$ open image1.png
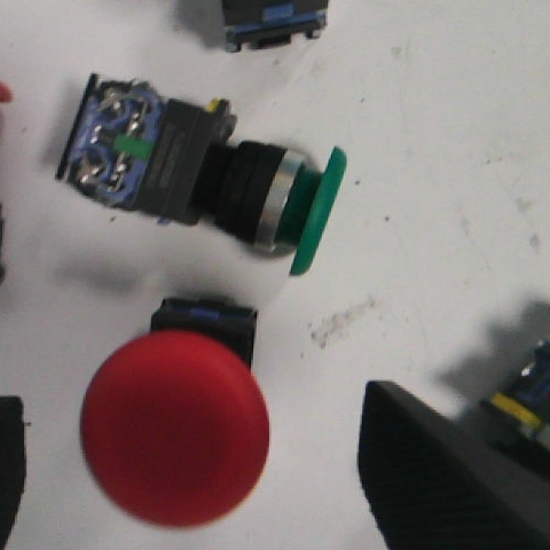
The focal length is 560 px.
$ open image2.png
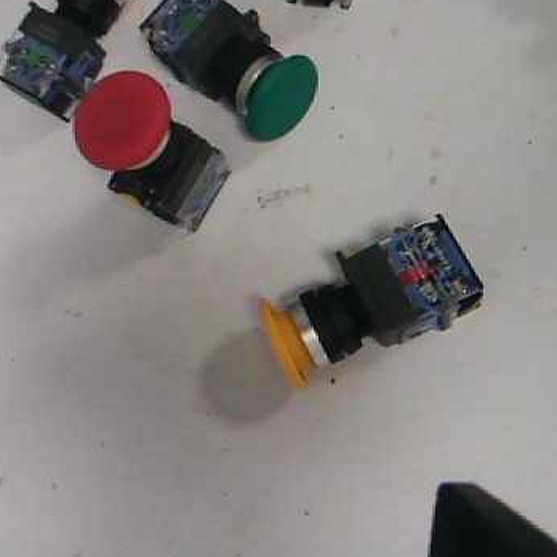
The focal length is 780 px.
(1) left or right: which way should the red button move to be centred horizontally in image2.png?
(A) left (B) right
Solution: (B) right
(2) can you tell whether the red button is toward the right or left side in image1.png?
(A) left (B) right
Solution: (A) left
